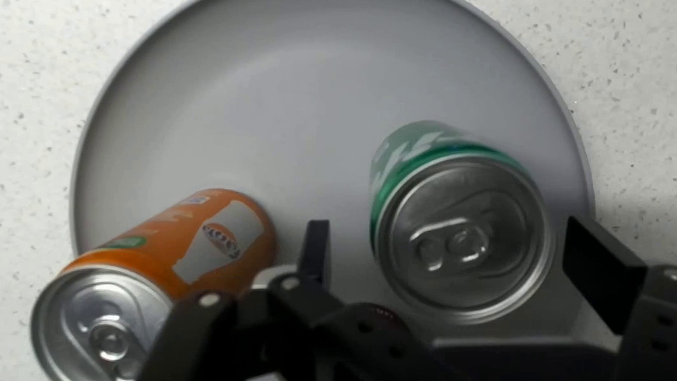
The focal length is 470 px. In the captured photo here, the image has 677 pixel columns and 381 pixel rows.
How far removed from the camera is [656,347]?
0.266ft

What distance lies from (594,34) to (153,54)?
0.699ft

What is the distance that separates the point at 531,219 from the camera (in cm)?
13.5

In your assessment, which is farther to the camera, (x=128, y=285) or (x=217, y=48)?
(x=217, y=48)

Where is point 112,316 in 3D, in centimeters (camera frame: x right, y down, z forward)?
(-7.2, 4.0, 15.4)

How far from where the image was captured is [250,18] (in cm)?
22.5

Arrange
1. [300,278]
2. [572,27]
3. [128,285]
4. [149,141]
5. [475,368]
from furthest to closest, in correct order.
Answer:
[149,141] > [572,27] > [128,285] > [300,278] > [475,368]

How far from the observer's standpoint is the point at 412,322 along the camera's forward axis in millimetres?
258

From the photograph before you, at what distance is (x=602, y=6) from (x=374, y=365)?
0.217 m

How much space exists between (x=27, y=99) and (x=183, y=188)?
9.3cm

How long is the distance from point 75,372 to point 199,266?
5.1 cm

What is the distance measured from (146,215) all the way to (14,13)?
0.392ft

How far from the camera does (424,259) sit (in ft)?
0.460

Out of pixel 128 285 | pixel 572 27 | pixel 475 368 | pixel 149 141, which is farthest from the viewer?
pixel 149 141

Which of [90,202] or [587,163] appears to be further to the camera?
[90,202]

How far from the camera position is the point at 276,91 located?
236 mm

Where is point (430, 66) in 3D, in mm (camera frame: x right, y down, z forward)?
(45, -60, 226)

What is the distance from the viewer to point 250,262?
21.1cm

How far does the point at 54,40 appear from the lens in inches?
9.59

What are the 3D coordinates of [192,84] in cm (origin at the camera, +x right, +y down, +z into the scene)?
(-7.3, -5.3, 23.7)

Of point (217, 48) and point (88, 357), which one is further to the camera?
point (217, 48)

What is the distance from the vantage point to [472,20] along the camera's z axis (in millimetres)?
212

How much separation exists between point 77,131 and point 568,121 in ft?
0.818
